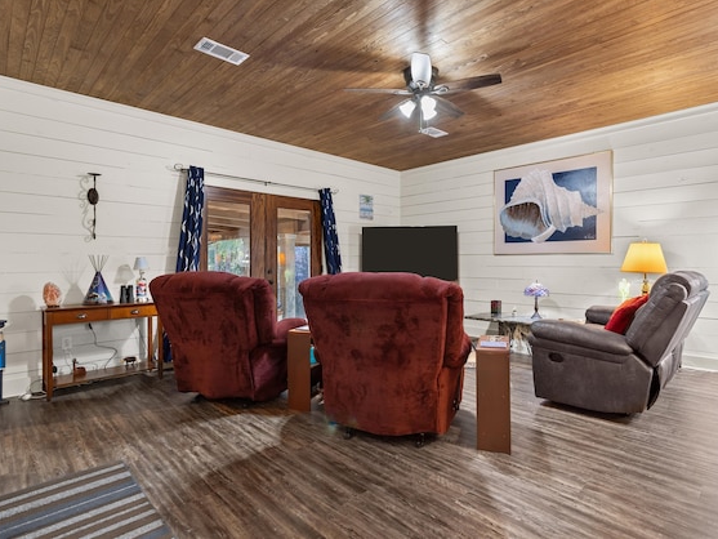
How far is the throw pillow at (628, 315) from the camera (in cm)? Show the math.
Edge pixels: (644, 293), (617, 333)
Physical size ≈ 35.6 cm
Apparent size = sqrt((644 - 617)^2 + (333 - 293)^2) = 48 px
Focal length ≈ 420 px
Depth = focal length * physical size / apparent size = 420 * 35.6 / 48 = 311.5 cm
